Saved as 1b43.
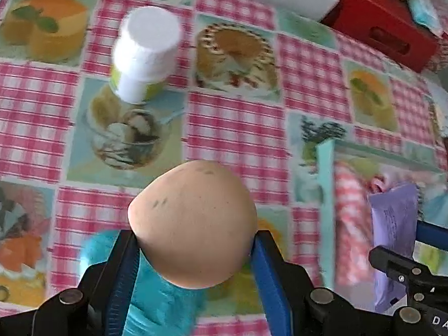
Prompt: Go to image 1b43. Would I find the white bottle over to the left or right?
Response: left

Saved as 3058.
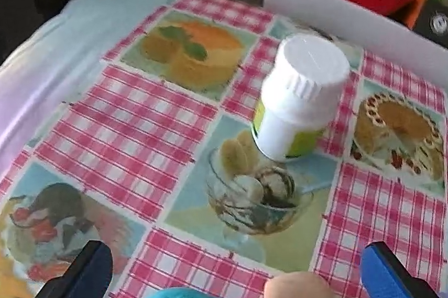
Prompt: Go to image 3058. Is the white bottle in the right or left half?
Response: right

